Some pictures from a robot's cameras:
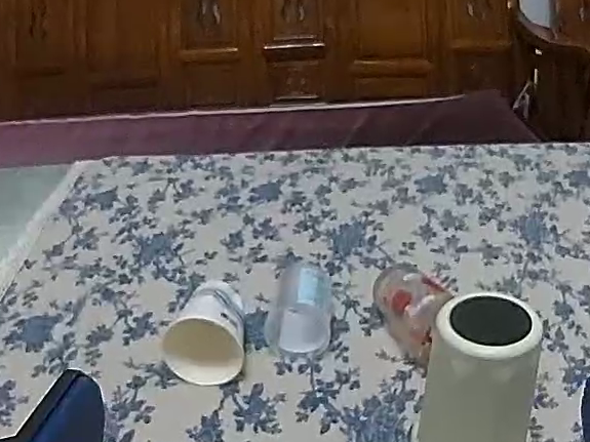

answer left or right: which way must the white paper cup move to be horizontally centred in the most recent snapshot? right
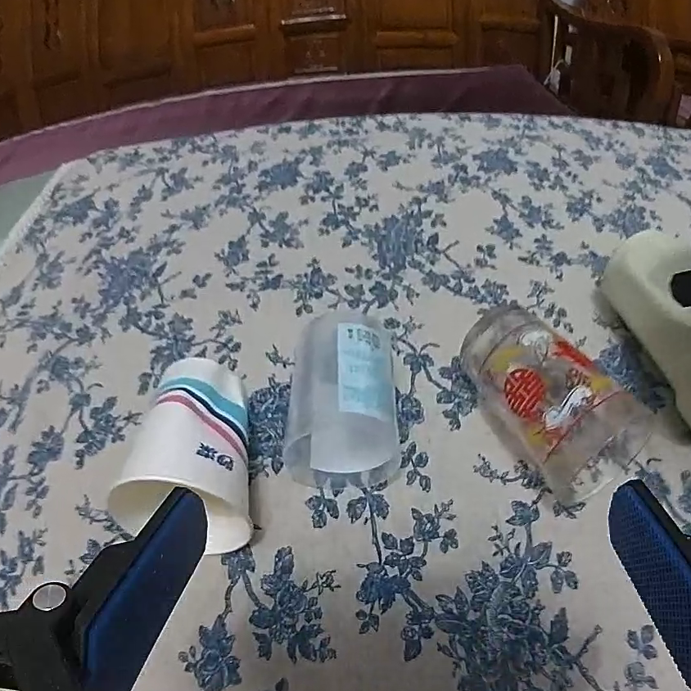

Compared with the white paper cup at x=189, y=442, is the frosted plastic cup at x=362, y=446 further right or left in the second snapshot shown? right
